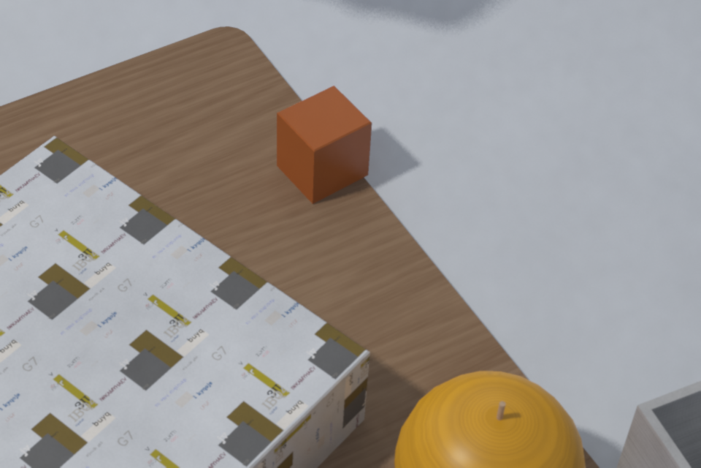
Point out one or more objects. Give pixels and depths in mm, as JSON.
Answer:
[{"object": "block", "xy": [323, 144], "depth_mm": 752}]

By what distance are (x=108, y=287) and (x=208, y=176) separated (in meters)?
0.137

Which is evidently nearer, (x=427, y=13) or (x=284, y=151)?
(x=284, y=151)

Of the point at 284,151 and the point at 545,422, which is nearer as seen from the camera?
the point at 545,422

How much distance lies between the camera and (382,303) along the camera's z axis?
0.739m

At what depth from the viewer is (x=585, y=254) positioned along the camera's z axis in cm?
76.9

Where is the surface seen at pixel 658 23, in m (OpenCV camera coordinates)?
(0.184, -0.125, 0.888)

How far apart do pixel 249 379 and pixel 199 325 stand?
1.45 inches

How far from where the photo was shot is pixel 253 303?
0.667 m

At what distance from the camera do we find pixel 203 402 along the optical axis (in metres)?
0.631

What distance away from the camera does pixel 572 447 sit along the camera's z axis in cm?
61.6

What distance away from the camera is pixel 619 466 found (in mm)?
644

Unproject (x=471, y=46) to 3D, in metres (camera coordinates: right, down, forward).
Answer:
(0.071, -0.109, 0.868)

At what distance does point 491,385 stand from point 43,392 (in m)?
0.190

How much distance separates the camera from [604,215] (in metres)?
0.787

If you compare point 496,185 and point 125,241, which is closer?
point 125,241

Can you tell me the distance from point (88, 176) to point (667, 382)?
0.296 metres

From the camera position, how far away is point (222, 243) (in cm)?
76.0
